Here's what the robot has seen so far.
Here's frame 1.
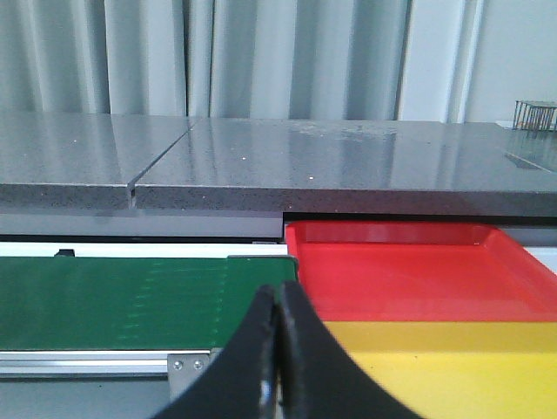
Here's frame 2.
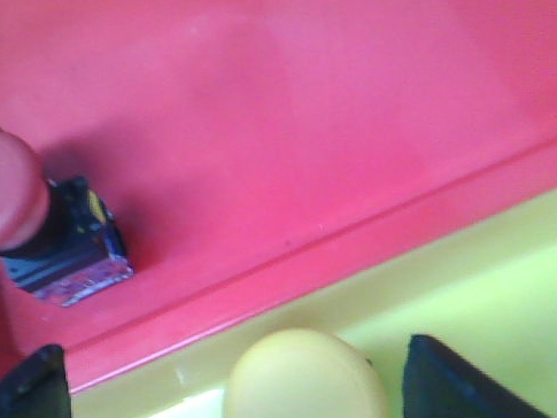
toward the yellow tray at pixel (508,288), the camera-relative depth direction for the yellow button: farther
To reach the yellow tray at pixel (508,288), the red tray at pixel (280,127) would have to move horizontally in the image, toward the right.
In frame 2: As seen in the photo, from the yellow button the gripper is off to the left.
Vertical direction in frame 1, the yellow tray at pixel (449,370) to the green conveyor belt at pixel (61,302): up.
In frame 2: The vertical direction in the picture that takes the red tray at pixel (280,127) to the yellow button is down.
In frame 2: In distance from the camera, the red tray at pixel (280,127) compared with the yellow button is farther.
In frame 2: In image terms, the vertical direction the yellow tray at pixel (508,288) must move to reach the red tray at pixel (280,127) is up.
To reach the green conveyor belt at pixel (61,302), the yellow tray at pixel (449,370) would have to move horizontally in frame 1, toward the left.
